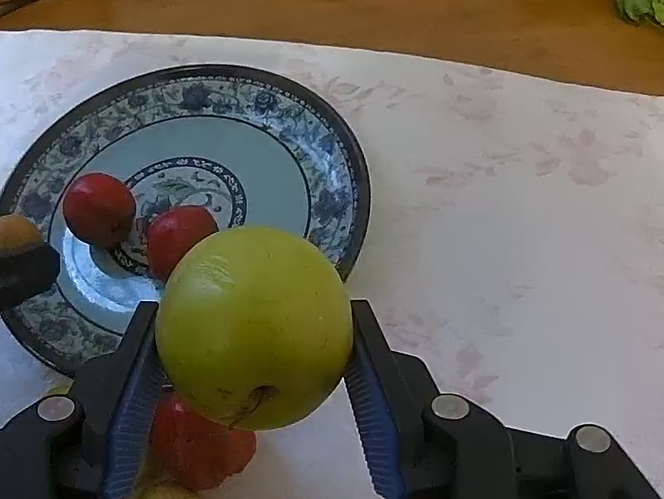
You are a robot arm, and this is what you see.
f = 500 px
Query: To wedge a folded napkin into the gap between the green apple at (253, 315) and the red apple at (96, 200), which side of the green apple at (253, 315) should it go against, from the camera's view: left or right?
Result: Left
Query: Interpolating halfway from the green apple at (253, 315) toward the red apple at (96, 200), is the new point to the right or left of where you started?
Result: Left
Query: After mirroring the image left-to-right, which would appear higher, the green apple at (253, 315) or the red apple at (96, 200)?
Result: The red apple
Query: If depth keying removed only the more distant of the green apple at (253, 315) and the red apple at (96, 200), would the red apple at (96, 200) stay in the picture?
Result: No
